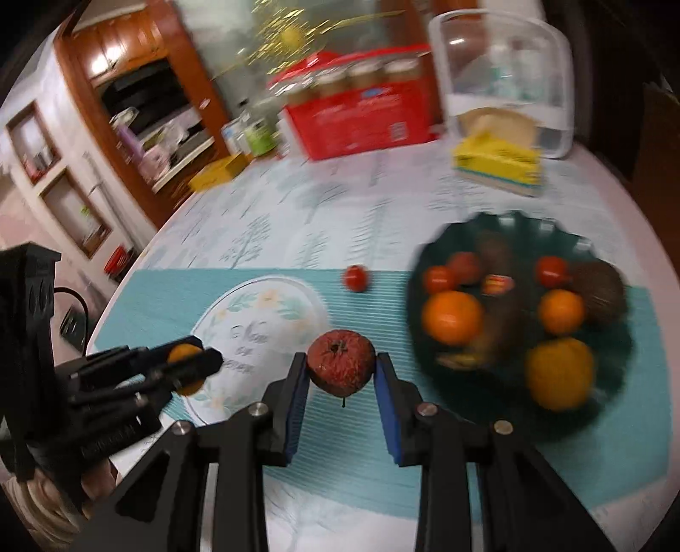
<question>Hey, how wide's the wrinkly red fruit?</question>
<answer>about 31 mm</answer>
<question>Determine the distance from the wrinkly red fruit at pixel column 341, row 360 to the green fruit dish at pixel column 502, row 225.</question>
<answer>about 245 mm</answer>
